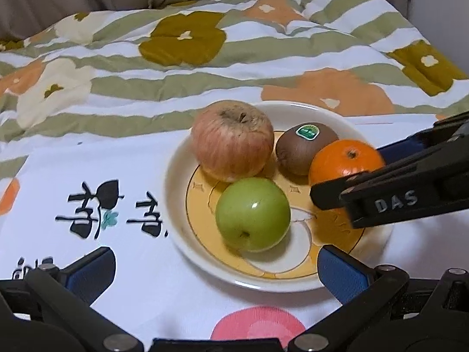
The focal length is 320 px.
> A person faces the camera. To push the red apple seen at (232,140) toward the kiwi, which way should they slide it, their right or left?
Left
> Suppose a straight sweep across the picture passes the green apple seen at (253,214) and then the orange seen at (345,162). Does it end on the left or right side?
Right
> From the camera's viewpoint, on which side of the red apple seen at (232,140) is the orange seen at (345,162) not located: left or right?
Left
